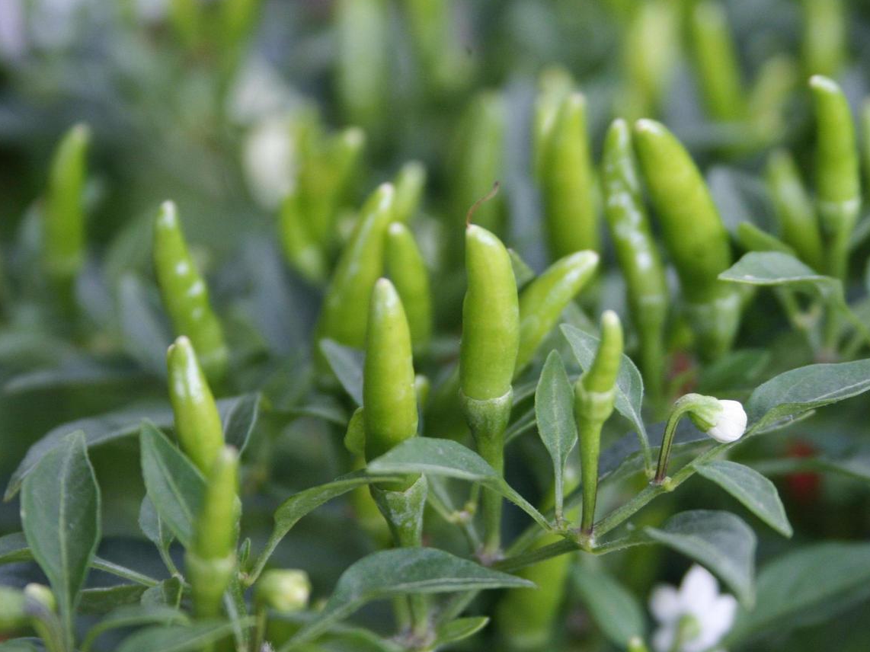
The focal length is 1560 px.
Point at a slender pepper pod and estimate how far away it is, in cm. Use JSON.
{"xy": [635, 251], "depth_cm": 27.8}
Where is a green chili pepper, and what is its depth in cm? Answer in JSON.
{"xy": [489, 358], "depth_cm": 24.0}
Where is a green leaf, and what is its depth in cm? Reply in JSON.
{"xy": [833, 382], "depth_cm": 23.4}
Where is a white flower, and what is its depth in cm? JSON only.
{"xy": [692, 618], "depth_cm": 29.2}
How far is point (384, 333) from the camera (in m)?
0.23
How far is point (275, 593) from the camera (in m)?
0.23
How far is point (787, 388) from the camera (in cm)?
23.7
